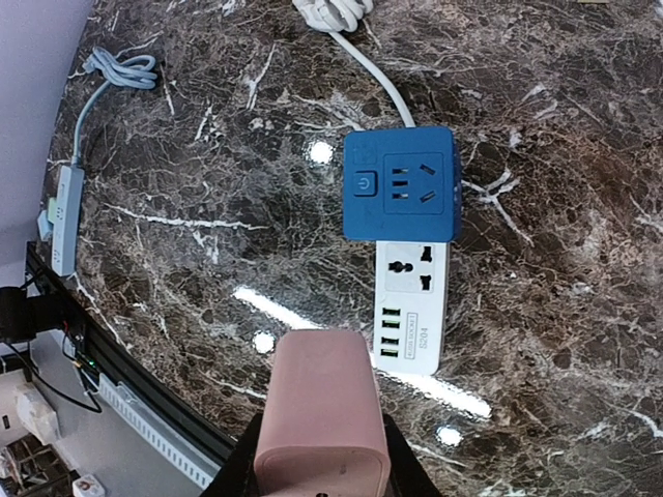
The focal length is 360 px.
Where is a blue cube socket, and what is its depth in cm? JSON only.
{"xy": [401, 175], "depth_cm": 17.4}
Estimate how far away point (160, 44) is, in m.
0.372
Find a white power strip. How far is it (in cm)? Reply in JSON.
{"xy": [410, 269], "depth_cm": 23.7}
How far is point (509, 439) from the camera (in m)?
0.237
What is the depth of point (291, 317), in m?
0.313
